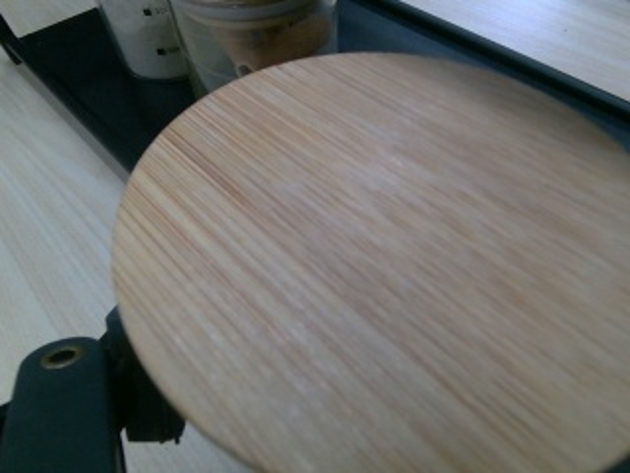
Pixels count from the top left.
Work out how far pixel 89,251 is from the camera's viewpoint. In cm, please. A rough figure will do. Answer: 19 centimeters
distance camera pixel 38,418
In cm, please. A rough figure will do. Answer: 6 centimeters
Is the gap between the camera and pixel 42,205 smaller than 13 centimeters? (Y/N) Answer: N
